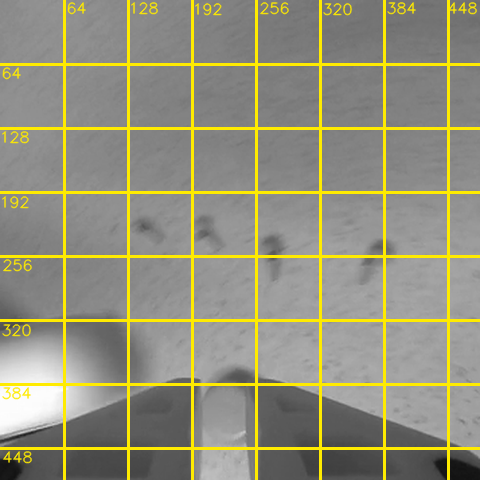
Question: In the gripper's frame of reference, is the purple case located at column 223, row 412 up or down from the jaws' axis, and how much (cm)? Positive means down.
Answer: 24.4

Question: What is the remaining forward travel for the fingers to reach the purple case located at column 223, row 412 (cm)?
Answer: 22.2

